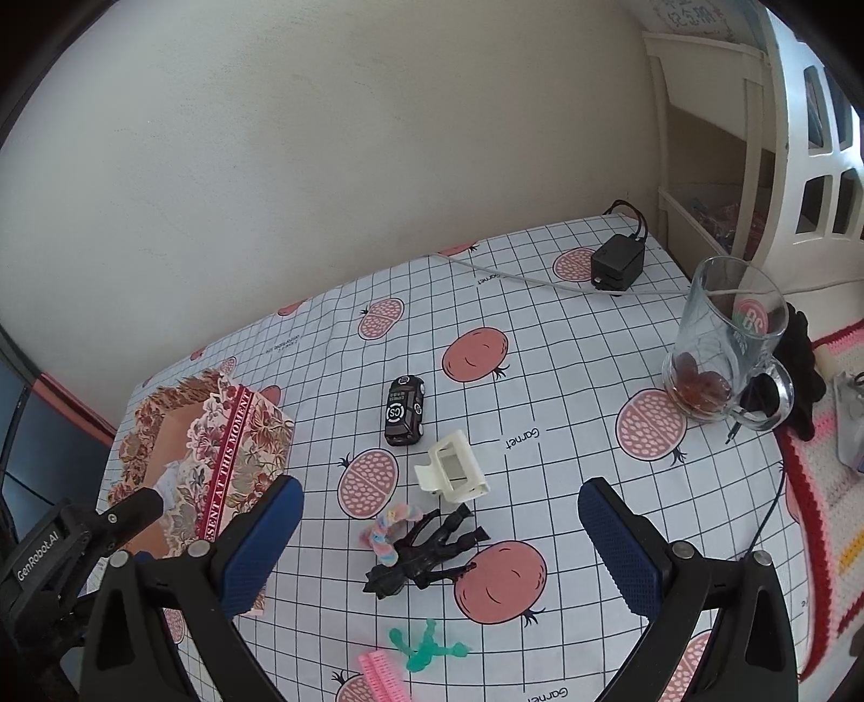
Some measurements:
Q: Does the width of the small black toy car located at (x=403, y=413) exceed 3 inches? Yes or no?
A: No.
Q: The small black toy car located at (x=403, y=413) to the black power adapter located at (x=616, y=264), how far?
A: 10.3 inches.
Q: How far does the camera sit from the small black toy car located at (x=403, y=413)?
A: 11.5 inches.
